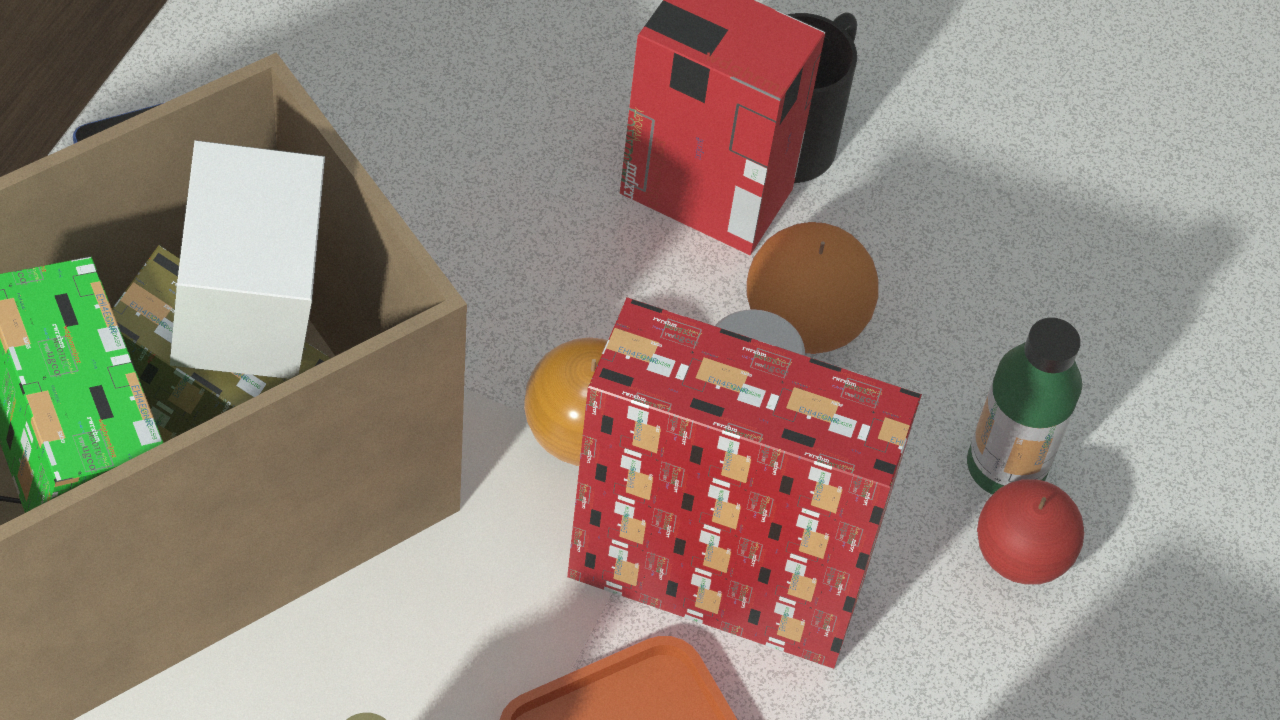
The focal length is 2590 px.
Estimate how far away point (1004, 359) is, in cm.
151.6
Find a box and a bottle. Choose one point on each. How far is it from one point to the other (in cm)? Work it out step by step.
Box: at (734, 480), depth: about 138.0 cm
Bottle: at (1027, 407), depth: about 150.1 cm
Gap across the image: about 17.8 cm
Depth gap = 150.1 - 138.0 = 12.1 cm
Distance = sqrt(gap across the image^2 + depth gap^2) = sqrt(17.8^2 + 12.1^2) = 21.5 cm
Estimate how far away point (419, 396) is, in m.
1.412
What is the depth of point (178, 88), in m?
1.709
